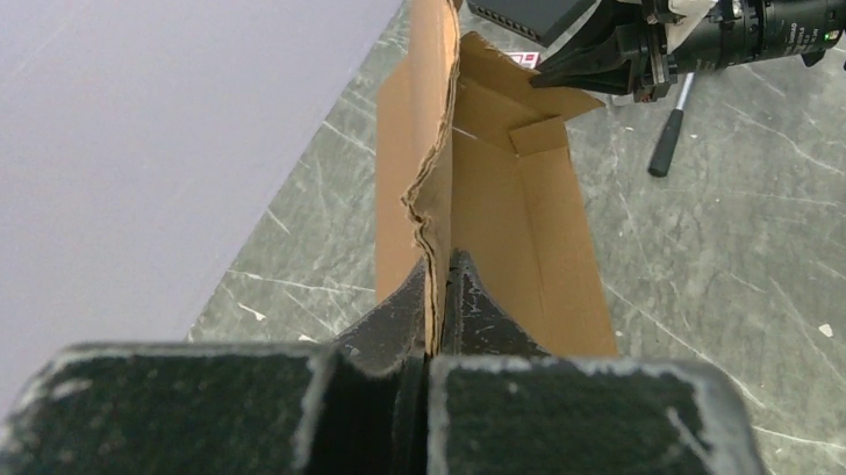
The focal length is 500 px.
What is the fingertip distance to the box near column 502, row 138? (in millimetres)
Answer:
About 349 millimeters.
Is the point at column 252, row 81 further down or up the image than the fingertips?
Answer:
Up.
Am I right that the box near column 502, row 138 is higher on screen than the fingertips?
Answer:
Yes.
